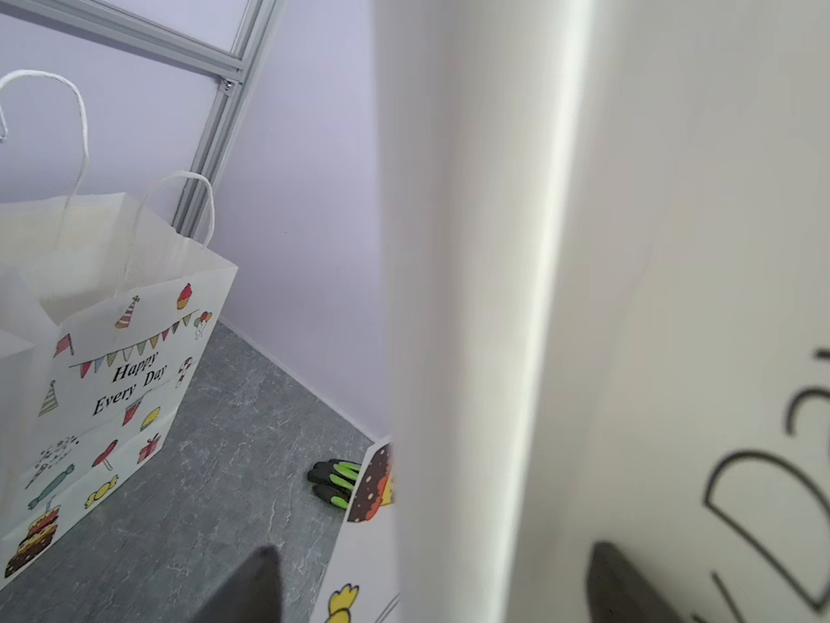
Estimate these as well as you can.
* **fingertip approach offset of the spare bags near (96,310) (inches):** 9
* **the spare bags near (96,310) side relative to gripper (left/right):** left
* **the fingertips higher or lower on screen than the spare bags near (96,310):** lower
